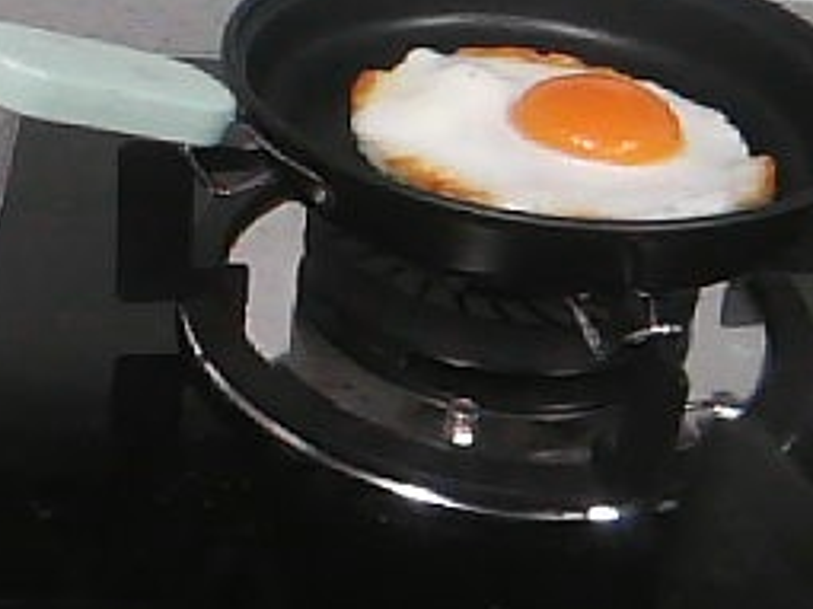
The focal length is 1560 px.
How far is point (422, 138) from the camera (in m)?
0.399
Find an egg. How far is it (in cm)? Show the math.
Position in the image: (527, 132)
Endpoints: (353, 101), (772, 171)
Size in the image = √((772 - 353)² + (171 - 101)²) = 425 px
Physical size ≈ 10.7 cm
Depth = focal length · physical size / size in the image = 1560 · 10.7 / 425 = 39.3 cm
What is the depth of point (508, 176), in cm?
38.3
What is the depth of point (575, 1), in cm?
47.5
